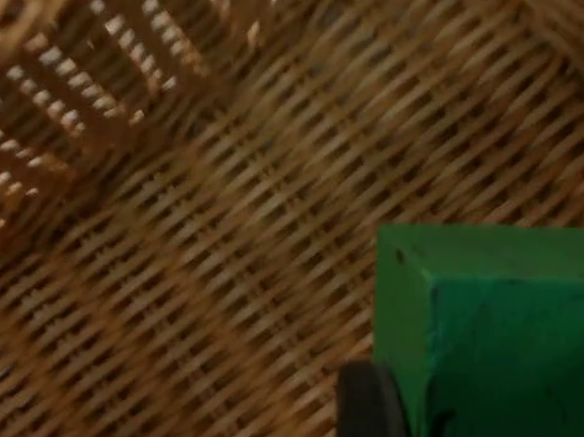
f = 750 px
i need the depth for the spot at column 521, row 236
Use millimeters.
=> 120 millimeters
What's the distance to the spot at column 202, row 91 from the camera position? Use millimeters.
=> 206 millimeters
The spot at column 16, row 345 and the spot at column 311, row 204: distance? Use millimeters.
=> 90 millimeters
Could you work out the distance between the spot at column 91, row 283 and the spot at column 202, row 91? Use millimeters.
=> 62 millimeters
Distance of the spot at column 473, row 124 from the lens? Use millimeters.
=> 199 millimeters
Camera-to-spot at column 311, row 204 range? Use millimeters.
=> 201 millimeters
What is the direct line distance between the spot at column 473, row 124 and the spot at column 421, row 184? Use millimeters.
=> 20 millimeters
